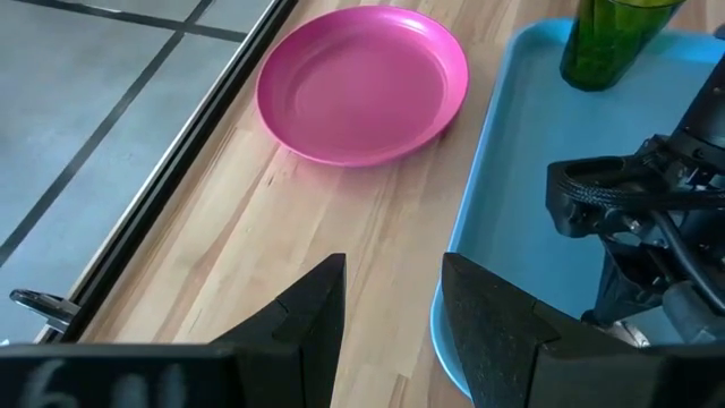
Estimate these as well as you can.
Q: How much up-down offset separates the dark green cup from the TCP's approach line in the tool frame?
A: up by 0.101 metres
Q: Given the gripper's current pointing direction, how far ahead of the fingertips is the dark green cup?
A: around 0.288 metres
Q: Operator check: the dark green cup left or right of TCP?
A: right
